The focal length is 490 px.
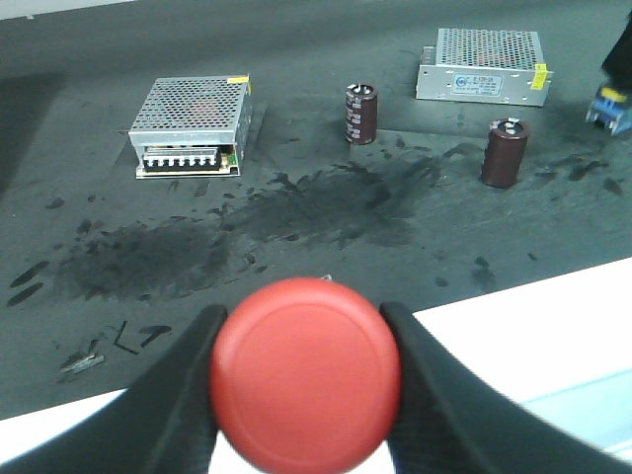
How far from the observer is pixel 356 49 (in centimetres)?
63.7

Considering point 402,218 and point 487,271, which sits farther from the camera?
point 402,218

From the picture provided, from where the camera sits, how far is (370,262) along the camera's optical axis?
0.362m

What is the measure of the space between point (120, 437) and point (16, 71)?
0.715 m

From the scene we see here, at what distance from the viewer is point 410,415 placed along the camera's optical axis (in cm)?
9.2

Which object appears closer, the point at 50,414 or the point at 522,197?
the point at 50,414

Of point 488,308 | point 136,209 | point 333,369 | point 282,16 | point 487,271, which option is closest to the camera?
point 333,369

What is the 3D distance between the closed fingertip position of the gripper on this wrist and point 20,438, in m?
0.226

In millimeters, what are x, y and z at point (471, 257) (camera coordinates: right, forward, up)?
(123, 360, -30)

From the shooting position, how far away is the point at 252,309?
3.80 inches

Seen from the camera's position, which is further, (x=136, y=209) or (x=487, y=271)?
(x=136, y=209)

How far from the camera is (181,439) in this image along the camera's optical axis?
0.073 metres

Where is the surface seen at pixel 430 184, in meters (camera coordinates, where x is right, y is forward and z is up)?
(0.109, 0.425, 0.028)

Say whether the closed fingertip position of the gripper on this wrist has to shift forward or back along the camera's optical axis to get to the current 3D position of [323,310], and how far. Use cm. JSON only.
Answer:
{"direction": "back", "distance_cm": 2.5}

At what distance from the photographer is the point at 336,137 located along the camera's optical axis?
0.488 meters

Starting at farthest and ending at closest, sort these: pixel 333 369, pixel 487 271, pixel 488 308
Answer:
1. pixel 487 271
2. pixel 488 308
3. pixel 333 369

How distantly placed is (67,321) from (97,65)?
1.387 feet

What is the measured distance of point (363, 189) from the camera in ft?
1.398

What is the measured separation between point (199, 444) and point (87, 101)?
0.569 meters

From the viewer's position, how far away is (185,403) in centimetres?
7.7

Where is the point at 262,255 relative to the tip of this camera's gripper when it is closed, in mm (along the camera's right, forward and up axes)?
(-33, 253, 0)

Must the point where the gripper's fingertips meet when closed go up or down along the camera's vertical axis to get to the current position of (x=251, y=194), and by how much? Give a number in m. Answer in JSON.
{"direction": "up", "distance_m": 0.049}

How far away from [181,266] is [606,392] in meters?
0.287

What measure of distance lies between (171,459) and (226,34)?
70.5 cm

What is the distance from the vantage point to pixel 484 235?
0.376 metres

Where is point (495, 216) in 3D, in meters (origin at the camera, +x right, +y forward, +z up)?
(0.152, 0.391, -0.001)

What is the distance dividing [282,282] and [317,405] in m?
0.025
